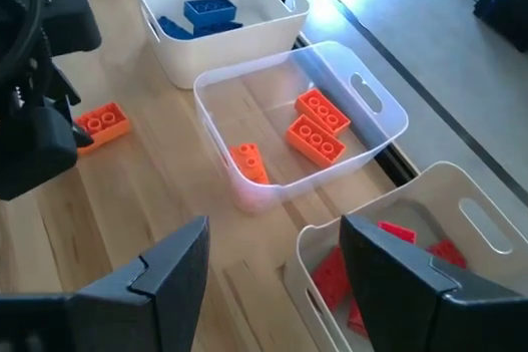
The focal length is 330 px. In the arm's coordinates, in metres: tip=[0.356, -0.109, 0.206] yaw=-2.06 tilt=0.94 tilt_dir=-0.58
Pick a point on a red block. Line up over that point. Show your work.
Red block: pixel (329, 275)
Spot straight below the gripper: (230, 322)
Gap right in the picture ≈ 0.090 m
Gap up in the picture ≈ 0.040 m
Picture right, in the arm's axes = (cos(yaw), sin(yaw)) = (cos(-2.06), sin(-2.06)) = (-0.470, -0.883)
Picture up, in the arm's axes = (-sin(yaw), cos(yaw)) = (0.883, -0.470)
Move = gap right × picture right + gap up × picture up = 0.090 × (-0.470, -0.883) + 0.040 × (0.883, -0.470) = (-0.007, -0.098) m
New position = tip + move = (0.356, -0.109) + (-0.007, -0.098) = (0.349, -0.207) m
Length of the move = √((-0.007)² + (-0.098)²) = 0.098 m
Lined up before the move (within 0.02 m)? 0.098 ≥ 0.02, so no
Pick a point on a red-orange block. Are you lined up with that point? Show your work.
Red-orange block: pixel (104, 121)
Spot straight below the gripper: (230, 322)
Gap right in the picture ≈ -0.146 m
Gap up in the picture ≈ 0.192 m
Picture right, in the arm's axes = (cos(yaw), sin(yaw)) = (cos(-2.06), sin(-2.06)) = (-0.470, -0.883)
Picture up, in the arm's axes = (-sin(yaw), cos(yaw)) = (0.883, -0.470)
Move = gap right × picture right + gap up × picture up = -0.146 × (-0.470, -0.883) + 0.192 × (0.883, -0.470) = (0.238, 0.039) m
New position = tip + move = (0.356, -0.109) + (0.238, 0.039) = (0.594, -0.070) m
Length of the move = √(0.238² + 0.039²) = 0.241 m
Lined up (within 0.02 m)? 0.241 ≥ 0.02, so no
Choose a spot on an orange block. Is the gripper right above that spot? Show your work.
Orange block: pixel (314, 105)
Spot straight below the gripper: (230, 322)
Gap right in the picture ≈ 0.093 m
Gap up in the picture ≈ 0.244 m
Picture right, in the arm's axes = (cos(yaw), sin(yaw)) = (cos(-2.06), sin(-2.06)) = (-0.470, -0.883)
Picture up, in the arm's axes = (-sin(yaw), cos(yaw)) = (0.883, -0.470)
Move = gap right × picture right + gap up × picture up = 0.093 × (-0.470, -0.883) + 0.244 × (0.883, -0.470) = (0.172, -0.197) m
New position = tip + move = (0.356, -0.109) + (0.172, -0.197) = (0.528, -0.306) m
Length of the move = √(0.172² + (-0.197)²) = 0.262 m
Lined up (within 0.02 m)? 0.262 ≥ 0.02, so no
